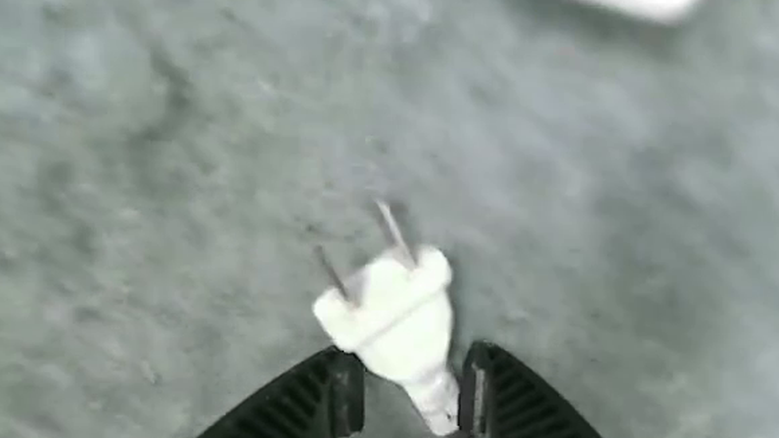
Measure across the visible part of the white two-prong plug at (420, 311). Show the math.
True span ≈ 2.4 cm
Opposite edges: (369, 370), (451, 278)
Apparent span = √((451 − 369)² + (370 − 278)²) = 123 px
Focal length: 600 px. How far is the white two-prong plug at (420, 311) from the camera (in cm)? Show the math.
Depth = focal length × true span / apparent span = 600 × 2.4 / 123 = 11.7 cm
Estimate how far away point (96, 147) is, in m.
0.110
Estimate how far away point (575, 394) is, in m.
0.132
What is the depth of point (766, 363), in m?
0.127
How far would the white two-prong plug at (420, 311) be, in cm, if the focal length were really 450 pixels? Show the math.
Depth = focal length × true span / apparent span = 450 × 2.4 / 123 = 8.8 cm
